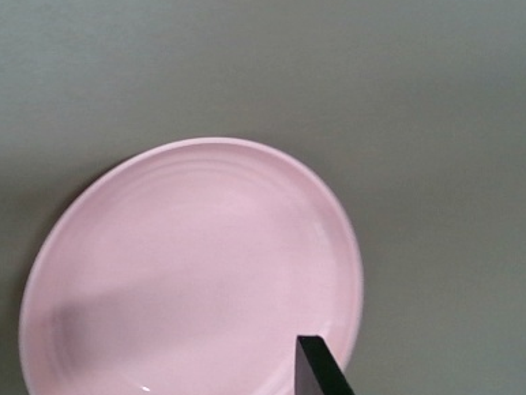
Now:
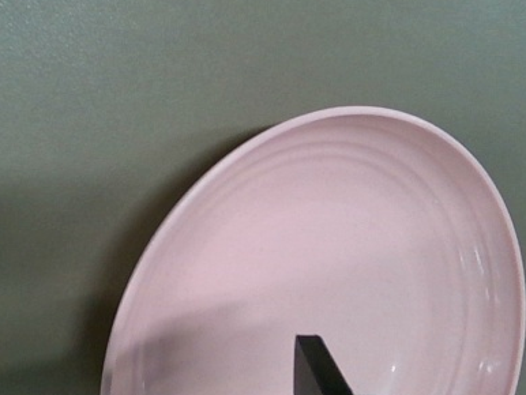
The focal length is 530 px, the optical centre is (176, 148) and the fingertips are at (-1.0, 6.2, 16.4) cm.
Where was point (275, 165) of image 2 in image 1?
[146, 181]
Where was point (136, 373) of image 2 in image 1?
[54, 333]
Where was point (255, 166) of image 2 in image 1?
[130, 183]
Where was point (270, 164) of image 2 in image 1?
[142, 180]
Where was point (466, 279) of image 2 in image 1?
[316, 252]
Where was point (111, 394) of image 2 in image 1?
[29, 348]
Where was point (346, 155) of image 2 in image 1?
[205, 168]
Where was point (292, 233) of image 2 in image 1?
[168, 227]
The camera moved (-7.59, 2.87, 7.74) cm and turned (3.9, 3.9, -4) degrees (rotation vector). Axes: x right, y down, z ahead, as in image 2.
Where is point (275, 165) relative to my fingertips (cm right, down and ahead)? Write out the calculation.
Same point in image 1: (146, 181)
Lens distortion: small
With the camera's turn undone = (146, 181) rotated by (-3.9, -3.9, 4) degrees = (106, 214)
Disparity in x = 106 - 275 = -169 px
Pixels from centre = 106 - 176 = -70 px
Depth = (focal length * move right - pixels from centre * move ahead) / disparity = (530 * (-7.59) - (-70) * 7.74) / (-169) = (-4022.7 - (-541.8)) / (-169) = -3480.9 / (-169) = 20.6 cm
Right of the camera = (x - centre x) * depth / focal length = (275 - 176) * 20.6 / 530 = 3.8 cm
Down from the camera = (y - centre y) * depth / focal length = (165 - 148) * 20.6 / 530 = 0.7 cm
From the fingertips = (right, down, depth) - fingertips = (3.8, 0.7, 20.6) - (-1.0, 6.2, 16.4) = (4.8, -5.5, 4.2) cm
Is that point where the fingertips would close? no
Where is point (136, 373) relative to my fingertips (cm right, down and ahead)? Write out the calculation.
Same point in image 1: (54, 333)
Lens distortion: small
With the camera's turn undone = (54, 333) rotated by (-3.9, -3.9, 4) degrees = (-3, 368)
Disparity in x = -3 - 136 = -139 px
Pixels from centre = -3 - 176 = -179 px
Depth = (focal length * move right - pixels from centre * move ahead) / disparity = (530 * (-7.59) - (-179) * 7.74) / (-139) = (-4022.7 - (-1385.46)) / (-139) = -2637.24 / (-139) = 19.0 cm
Right of the camera = (x - centre x) * depth / focal length = (136 - 176) * 19.0 / 530 = -1.4 cm
Down from the camera = (y - centre y) * depth / focal length = (373 - 148) * 19.0 / 530 = 8.1 cm
From the fingertips = (right, down, depth) - fingertips = (-1.4, 8.1, 19.0) - (-1.0, 6.2, 16.4) = (-0.4, 1.9, 2.6) cm
Is that point where the fingertips would close? no
